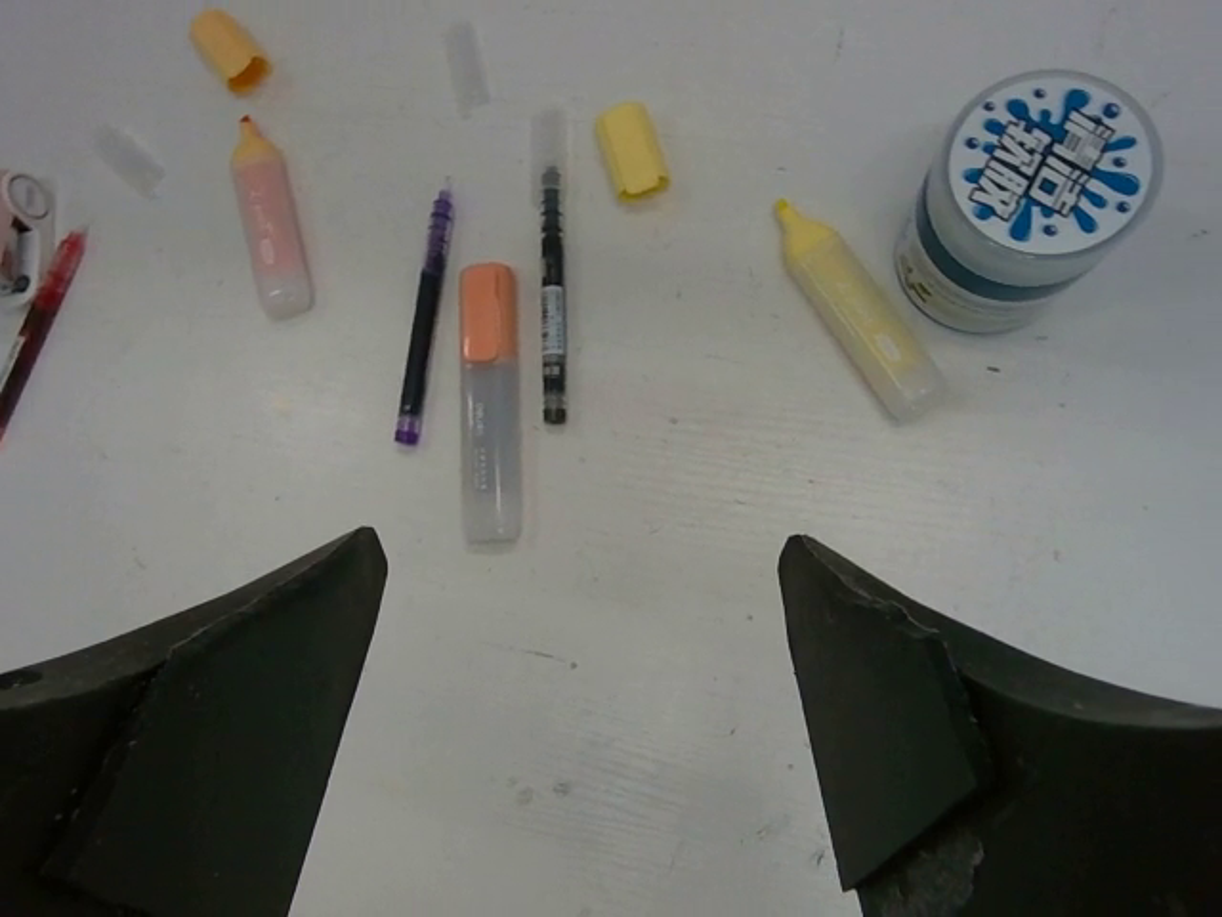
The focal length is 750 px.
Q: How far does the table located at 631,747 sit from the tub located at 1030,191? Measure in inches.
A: 9.4 inches
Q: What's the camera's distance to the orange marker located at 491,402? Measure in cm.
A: 31.1 centimetres
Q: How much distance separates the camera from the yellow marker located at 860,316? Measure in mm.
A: 288 millimetres
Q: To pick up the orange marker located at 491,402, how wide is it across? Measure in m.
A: 0.025 metres
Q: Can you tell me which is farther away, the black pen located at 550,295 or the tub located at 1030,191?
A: the black pen
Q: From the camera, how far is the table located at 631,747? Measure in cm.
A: 29.3 centimetres
